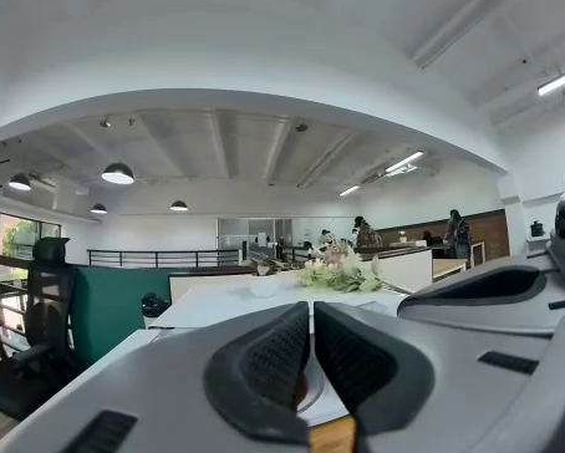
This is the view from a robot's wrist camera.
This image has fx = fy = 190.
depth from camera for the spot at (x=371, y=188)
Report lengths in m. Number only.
5.38

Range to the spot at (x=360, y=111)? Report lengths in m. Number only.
1.33

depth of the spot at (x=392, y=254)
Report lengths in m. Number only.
1.14

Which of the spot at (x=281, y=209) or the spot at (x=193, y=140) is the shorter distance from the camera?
spot at (x=193, y=140)

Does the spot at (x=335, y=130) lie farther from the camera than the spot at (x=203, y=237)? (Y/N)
N

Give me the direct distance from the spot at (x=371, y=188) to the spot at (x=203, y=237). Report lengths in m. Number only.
5.33

